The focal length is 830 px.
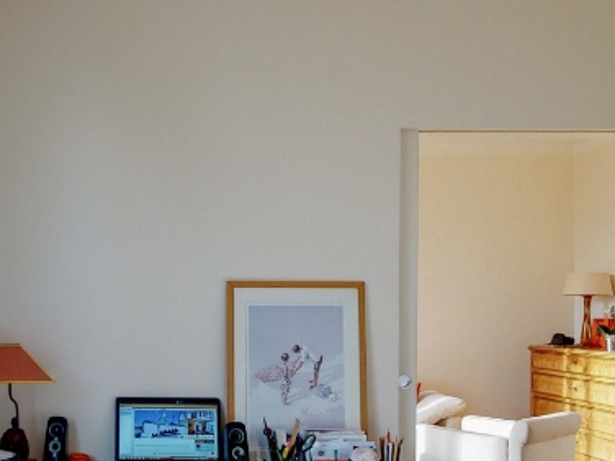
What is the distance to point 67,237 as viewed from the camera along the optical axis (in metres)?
3.07

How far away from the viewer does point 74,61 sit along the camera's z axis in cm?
313

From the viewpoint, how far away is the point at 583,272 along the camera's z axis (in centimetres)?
717

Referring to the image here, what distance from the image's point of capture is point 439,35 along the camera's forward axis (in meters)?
3.44

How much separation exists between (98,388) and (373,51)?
5.47 ft

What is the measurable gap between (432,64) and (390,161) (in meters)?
0.40

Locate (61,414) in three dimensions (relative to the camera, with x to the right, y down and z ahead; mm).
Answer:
(-939, 706, 3016)

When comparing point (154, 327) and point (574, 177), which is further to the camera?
point (574, 177)

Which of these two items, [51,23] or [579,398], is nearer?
[51,23]

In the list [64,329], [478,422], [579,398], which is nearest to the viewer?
[64,329]

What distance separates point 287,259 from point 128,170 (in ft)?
2.30

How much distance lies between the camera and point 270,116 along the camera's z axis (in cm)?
328

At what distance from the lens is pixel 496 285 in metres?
7.19

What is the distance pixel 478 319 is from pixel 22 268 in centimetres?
476

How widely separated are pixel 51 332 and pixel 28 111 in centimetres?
86

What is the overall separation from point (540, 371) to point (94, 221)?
15.8 ft

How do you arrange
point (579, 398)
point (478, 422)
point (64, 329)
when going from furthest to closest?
1. point (579, 398)
2. point (478, 422)
3. point (64, 329)

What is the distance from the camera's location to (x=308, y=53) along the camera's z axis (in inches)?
131

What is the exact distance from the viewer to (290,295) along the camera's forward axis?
3230 mm

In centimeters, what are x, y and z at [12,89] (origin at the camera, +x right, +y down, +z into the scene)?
(-113, -55, 307)

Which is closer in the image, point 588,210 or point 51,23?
point 51,23

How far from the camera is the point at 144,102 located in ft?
10.4

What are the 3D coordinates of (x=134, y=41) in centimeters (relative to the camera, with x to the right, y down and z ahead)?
(-67, -73, 319)
